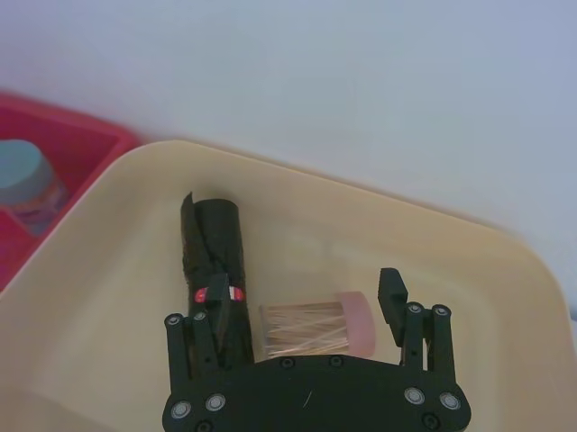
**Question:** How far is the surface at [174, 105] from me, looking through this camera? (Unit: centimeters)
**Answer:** 29.0 cm

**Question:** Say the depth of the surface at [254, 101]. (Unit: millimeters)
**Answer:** 262 mm

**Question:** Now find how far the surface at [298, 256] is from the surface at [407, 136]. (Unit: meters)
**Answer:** 0.143 m

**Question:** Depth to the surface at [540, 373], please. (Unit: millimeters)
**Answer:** 255 mm

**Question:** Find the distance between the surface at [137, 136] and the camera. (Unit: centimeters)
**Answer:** 32.9 cm

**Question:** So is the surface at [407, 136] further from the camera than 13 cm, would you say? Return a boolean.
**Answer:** True

